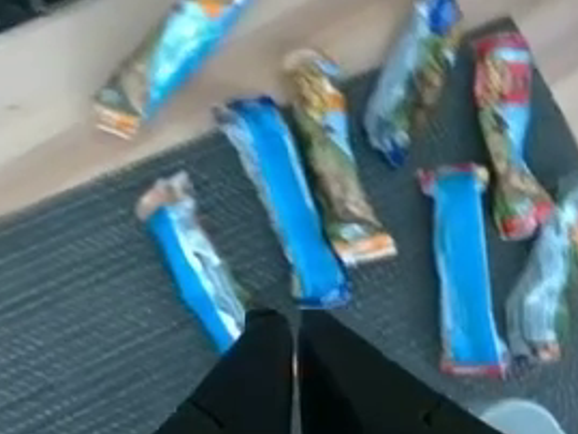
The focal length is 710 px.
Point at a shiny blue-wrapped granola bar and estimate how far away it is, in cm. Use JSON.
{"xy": [252, 121], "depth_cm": 40.2}
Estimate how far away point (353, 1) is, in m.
0.454
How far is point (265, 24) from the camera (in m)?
0.438
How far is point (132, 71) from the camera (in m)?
0.391
